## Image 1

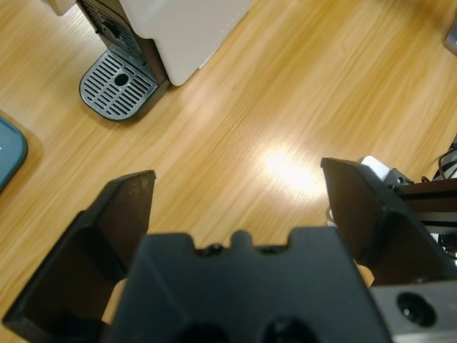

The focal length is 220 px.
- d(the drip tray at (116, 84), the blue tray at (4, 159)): 180 millimeters.
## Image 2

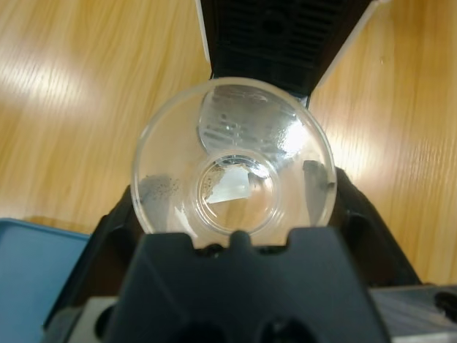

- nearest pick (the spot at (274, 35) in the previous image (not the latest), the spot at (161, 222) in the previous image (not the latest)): The spot at (161, 222) in the previous image (not the latest).
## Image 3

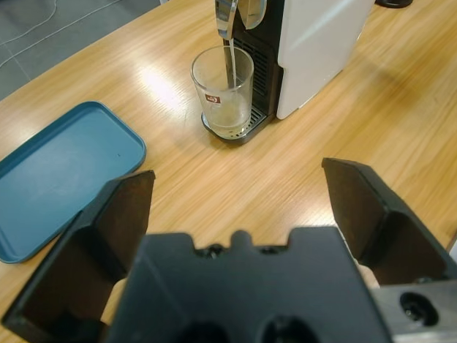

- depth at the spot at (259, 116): 331 millimeters.
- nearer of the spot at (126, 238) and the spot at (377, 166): The spot at (126, 238).
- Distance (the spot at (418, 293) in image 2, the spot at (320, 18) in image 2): 131 millimeters.
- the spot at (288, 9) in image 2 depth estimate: 118 millimeters.
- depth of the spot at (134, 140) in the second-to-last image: 209 millimeters.
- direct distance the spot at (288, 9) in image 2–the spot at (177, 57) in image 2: 136 millimeters.
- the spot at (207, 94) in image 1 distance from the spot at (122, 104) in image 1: 116 millimeters.
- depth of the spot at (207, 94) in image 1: 326 millimeters.
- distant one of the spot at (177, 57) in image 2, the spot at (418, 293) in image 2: The spot at (177, 57) in image 2.
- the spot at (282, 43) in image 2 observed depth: 142 millimeters.
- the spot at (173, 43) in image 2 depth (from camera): 227 millimeters.
